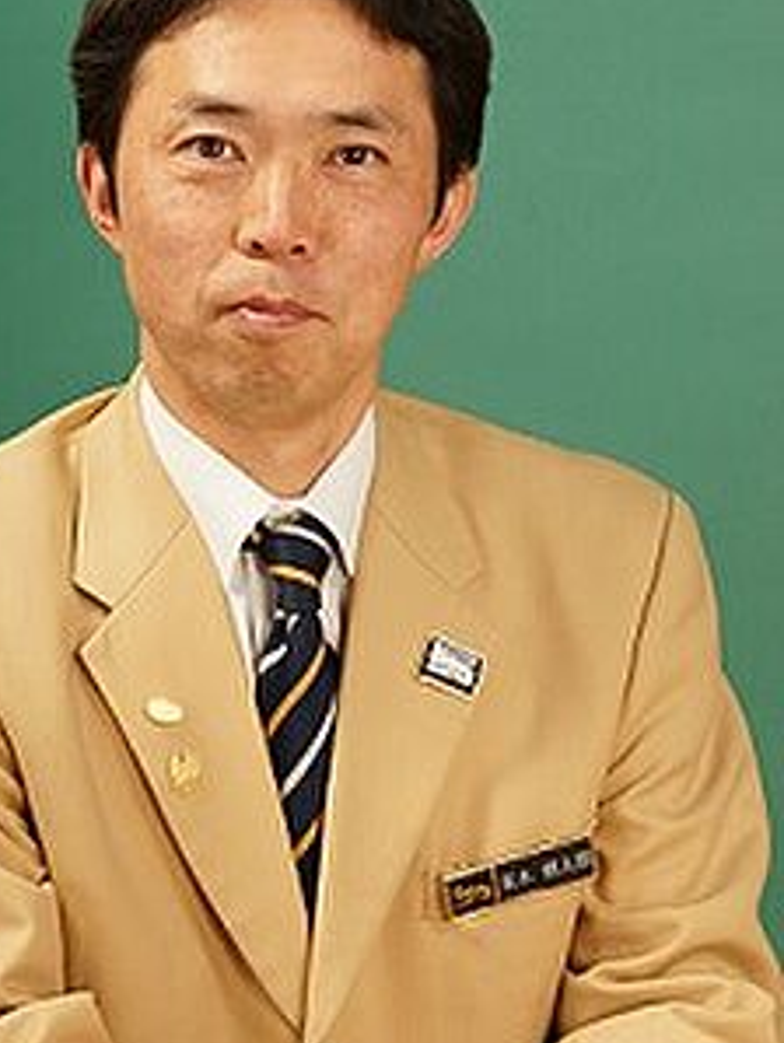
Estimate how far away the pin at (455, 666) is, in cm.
245.0
